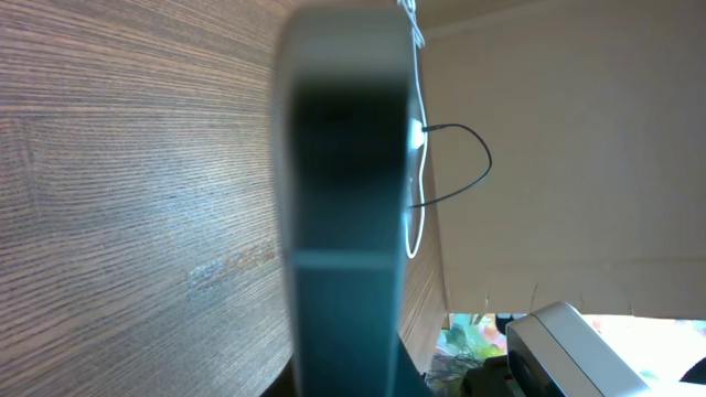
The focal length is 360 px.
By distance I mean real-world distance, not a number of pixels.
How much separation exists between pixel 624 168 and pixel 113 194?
0.955m

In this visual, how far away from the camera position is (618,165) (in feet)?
2.612

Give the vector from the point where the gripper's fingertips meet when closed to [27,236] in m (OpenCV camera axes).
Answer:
(-0.131, -0.019, 0.048)

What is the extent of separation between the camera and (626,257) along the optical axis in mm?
833

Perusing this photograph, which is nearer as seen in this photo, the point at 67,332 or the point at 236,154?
the point at 67,332

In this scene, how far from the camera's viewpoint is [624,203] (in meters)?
0.808

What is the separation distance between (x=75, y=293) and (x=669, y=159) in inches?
39.75

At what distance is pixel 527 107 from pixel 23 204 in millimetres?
911

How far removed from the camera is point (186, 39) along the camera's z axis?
0.227 metres

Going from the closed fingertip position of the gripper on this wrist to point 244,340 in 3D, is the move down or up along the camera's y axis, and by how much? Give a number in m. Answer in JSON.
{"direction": "down", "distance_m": 0.065}

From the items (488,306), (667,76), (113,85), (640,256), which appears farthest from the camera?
(488,306)

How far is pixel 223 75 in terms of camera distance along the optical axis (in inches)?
10.04

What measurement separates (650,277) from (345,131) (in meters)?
1.060

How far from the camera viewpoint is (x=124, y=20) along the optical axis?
0.189m

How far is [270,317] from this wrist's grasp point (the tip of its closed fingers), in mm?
204

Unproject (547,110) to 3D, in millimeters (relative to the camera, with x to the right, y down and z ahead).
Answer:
(450, -207, 825)

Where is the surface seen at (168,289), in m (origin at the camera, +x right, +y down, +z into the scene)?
(-0.104, 0.050, 0.199)

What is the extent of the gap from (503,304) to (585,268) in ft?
0.722

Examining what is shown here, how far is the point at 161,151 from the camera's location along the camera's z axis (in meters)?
0.203

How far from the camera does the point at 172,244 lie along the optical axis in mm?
205

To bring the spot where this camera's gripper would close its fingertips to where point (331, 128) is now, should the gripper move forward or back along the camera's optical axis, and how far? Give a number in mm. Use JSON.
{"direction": "back", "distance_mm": 53}

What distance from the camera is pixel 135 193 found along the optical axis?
18.6 centimetres

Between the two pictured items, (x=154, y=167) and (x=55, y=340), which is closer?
(x=55, y=340)

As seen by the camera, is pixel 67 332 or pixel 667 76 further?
pixel 667 76

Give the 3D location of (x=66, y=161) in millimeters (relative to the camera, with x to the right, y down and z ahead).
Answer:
(-129, -17, 158)

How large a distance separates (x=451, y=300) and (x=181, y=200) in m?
0.927

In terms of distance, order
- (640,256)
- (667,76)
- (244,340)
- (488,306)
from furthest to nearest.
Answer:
(488,306) → (640,256) → (667,76) → (244,340)
